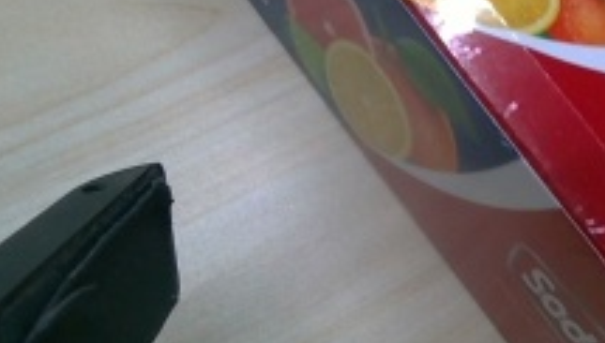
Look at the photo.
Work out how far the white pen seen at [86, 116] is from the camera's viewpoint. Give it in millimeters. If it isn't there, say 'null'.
null
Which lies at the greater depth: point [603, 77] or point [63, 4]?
point [63, 4]
